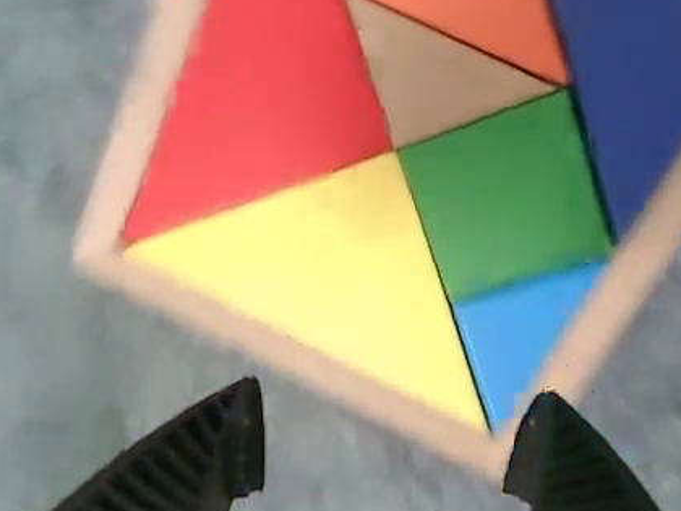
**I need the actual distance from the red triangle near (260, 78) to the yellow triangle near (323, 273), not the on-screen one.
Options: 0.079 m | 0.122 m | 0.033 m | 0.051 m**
0.051 m

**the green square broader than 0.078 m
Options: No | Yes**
No

